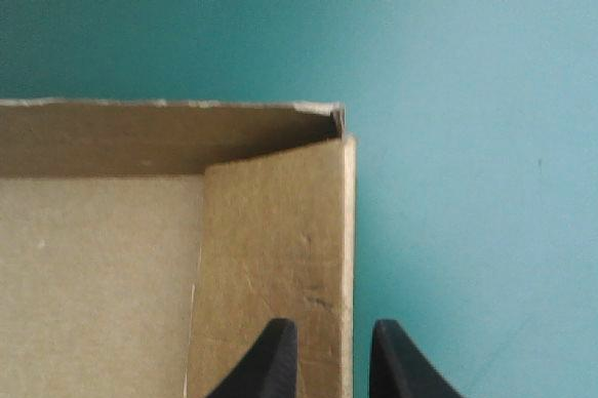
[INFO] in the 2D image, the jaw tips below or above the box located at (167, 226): below
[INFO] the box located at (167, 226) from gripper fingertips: 191 millimeters
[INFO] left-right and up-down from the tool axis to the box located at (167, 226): left: 92 millimeters / down: 30 millimeters
